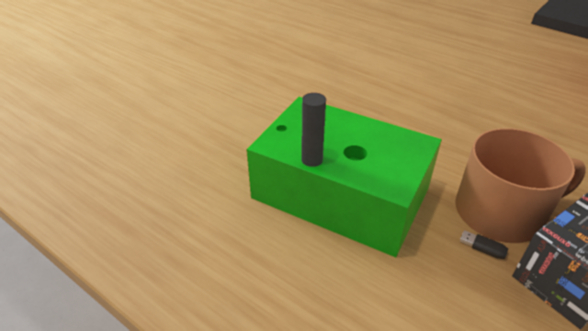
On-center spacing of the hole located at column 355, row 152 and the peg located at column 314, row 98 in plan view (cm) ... 4 centimeters
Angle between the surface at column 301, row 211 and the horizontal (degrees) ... 90°
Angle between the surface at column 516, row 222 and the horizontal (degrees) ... 90°
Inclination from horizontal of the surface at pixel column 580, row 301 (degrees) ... 90°
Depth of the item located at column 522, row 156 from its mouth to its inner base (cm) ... 7 centimeters
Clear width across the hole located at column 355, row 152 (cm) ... 2 centimeters
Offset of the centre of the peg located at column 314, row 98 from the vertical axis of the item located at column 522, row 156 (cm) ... 20 centimeters
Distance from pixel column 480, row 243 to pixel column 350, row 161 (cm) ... 14 centimeters
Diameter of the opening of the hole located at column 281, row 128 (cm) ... 1 centimeter
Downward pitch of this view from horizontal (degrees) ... 41°
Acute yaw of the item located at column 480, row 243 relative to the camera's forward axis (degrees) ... 58°
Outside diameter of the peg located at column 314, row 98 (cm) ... 2 centimeters
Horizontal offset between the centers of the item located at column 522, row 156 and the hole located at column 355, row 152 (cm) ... 15 centimeters
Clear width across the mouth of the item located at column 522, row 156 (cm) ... 8 centimeters
